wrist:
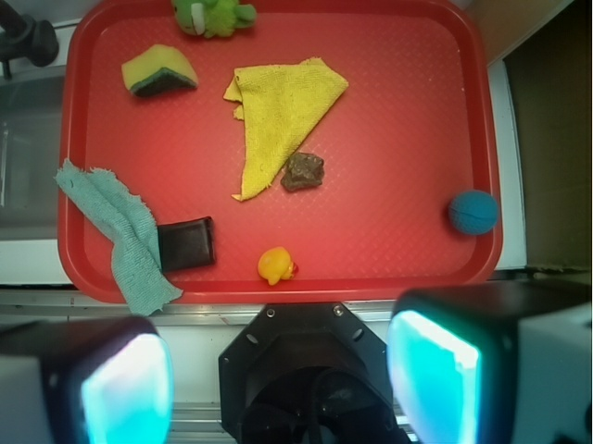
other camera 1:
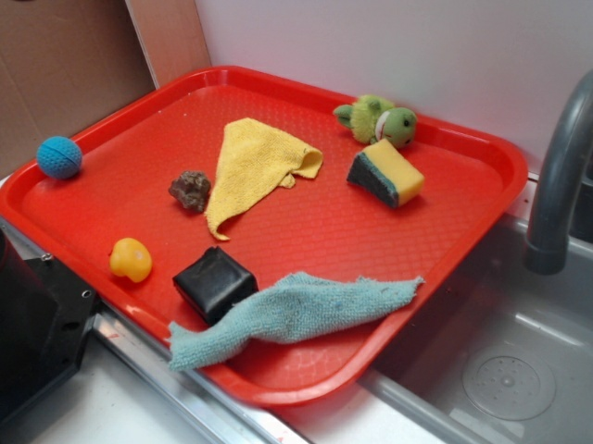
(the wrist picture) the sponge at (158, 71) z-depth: 262 mm
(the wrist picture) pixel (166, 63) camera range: 262 mm
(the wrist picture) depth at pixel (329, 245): 283 mm
